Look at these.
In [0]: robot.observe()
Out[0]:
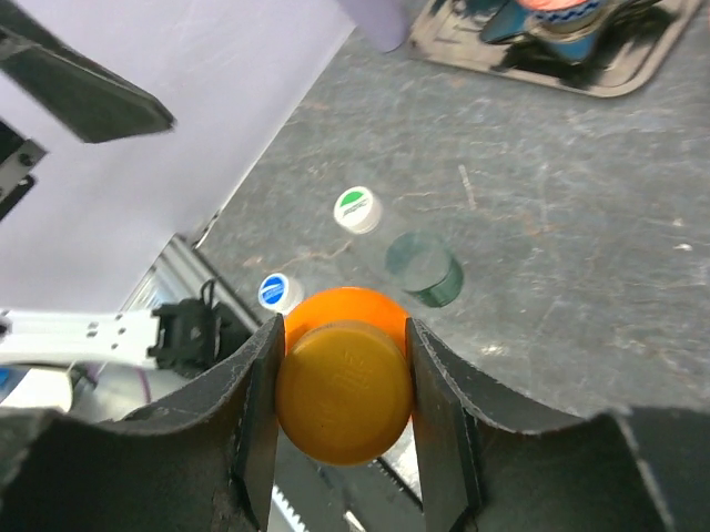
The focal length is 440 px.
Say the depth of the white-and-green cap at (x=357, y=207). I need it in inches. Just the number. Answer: 12.4
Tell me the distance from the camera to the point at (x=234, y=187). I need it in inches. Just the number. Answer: 30.4
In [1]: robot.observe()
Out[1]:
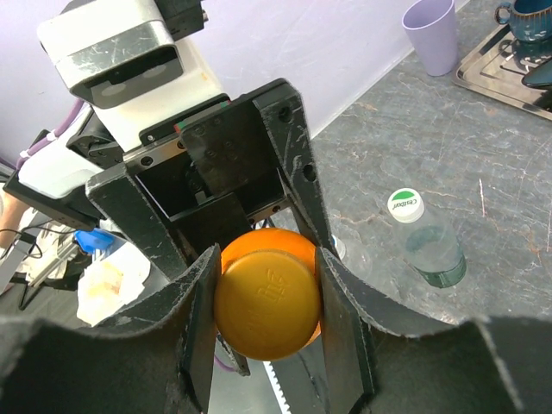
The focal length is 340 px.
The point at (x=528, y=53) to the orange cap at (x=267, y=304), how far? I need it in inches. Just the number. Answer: 28.2
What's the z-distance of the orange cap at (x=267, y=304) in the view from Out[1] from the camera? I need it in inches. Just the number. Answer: 4.8
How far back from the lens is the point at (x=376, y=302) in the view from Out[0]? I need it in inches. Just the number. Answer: 6.4
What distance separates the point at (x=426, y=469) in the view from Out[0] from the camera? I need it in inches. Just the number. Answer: 4.3
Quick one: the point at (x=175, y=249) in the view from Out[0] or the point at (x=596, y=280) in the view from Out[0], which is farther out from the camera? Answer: point at (x=175, y=249) in the view from Out[0]
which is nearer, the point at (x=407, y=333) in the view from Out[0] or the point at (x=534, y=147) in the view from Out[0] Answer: point at (x=407, y=333) in the view from Out[0]
